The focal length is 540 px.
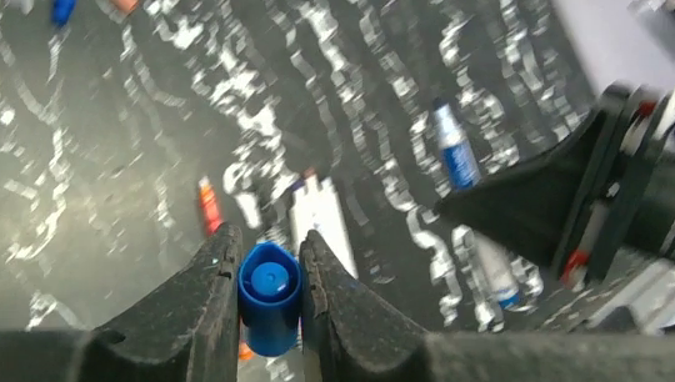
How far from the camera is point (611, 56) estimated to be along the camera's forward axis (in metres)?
0.72

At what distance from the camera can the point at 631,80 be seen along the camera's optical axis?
0.71m

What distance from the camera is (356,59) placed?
0.48 meters

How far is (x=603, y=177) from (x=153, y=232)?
254 mm

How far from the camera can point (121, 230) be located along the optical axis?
0.32 meters

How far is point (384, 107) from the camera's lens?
48.2cm

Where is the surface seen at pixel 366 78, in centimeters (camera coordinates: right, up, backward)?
(2.5, 10.0, -47.8)

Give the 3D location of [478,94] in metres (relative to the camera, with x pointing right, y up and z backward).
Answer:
(0.142, 0.100, -0.568)

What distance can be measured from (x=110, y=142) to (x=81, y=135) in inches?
0.71

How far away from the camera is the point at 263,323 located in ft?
0.39

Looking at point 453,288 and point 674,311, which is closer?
point 453,288

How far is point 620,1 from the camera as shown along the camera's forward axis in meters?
0.69

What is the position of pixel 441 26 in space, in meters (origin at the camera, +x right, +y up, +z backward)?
(0.105, 0.168, -0.561)

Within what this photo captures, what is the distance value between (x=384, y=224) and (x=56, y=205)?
0.25 metres

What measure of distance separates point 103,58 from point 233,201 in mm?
129

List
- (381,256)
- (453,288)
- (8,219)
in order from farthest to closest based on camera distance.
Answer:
(453,288) > (381,256) > (8,219)

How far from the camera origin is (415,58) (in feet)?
1.72

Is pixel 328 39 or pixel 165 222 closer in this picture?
pixel 165 222

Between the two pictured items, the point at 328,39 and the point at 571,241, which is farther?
the point at 328,39

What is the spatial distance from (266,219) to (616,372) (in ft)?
1.17

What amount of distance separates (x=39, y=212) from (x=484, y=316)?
1.214 feet

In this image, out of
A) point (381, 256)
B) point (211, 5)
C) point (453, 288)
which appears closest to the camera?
point (211, 5)

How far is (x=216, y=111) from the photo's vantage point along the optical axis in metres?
0.38
